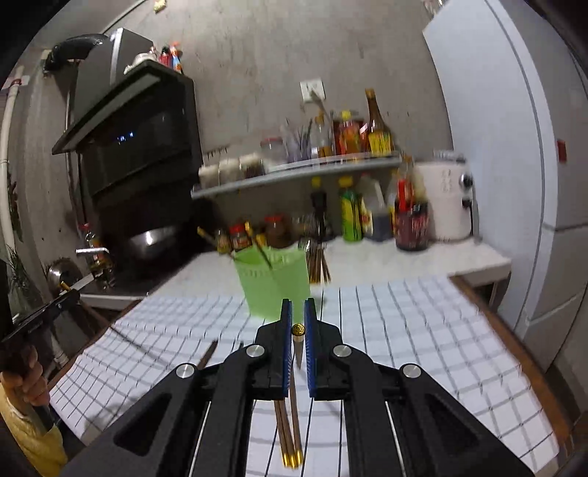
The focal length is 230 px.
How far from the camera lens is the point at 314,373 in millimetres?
70

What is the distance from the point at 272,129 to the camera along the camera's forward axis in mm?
815

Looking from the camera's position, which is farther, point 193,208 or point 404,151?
point 193,208

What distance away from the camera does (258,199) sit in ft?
3.020

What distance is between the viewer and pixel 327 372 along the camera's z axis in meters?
0.071

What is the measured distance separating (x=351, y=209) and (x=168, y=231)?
0.850m

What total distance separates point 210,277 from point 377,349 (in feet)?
1.981

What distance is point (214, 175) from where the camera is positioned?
0.819m

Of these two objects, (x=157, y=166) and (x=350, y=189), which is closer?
(x=350, y=189)

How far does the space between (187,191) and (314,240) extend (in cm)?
60.6

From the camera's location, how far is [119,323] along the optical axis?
48.3 centimetres

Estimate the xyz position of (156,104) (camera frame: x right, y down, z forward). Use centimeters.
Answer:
(-65.2, -68.0, 73.3)

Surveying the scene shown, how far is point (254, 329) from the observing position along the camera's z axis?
17.15 inches

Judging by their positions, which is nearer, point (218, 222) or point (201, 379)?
point (201, 379)

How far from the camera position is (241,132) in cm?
83.2

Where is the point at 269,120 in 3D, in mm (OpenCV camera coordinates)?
(-109, -528, 802)

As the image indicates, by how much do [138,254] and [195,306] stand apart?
0.438 metres

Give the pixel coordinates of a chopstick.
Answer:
(297, 329)
